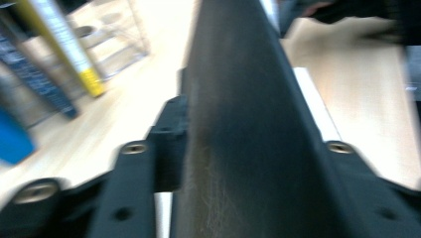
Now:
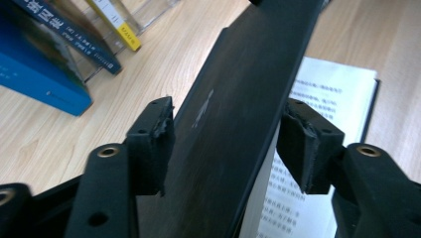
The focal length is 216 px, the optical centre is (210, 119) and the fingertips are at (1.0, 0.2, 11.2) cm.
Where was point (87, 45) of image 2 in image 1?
[44, 85]
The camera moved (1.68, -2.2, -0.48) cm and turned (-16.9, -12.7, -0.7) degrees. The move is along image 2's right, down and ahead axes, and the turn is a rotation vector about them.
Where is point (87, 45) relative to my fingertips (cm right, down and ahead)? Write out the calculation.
Match in image 1: (44, 85)
Lens distortion: small
With the camera's turn undone = (44, 85) rotated by (16.9, 12.7, 0.7) degrees = (100, 22)
Shift in y = 22 - 45 = -23 px
Pixels from centre = 22 - 119 = -97 px
Depth = (focal length * move down - pixels from centre * move ahead) / shift = (216 * (-2.2) - (-97) * (-0.48)) / (-23) = (-475.2 - 46.56) / (-23) = -521.76 / (-23) = 22.7 cm
Right of the camera = (x - centre x) * depth / focal length = (87 - 210) * 22.7 / 216 = -12.9 cm
Down from the camera = (y - centre y) * depth / focal length = (45 - 119) * 22.7 / 216 = -7.8 cm
Offset = (right, down, depth) - fingertips = (-12.9, -7.8, 22.7) - (1.0, 0.2, 11.2) = (-13.9, -8.0, 11.5) cm
Between the fingers? no
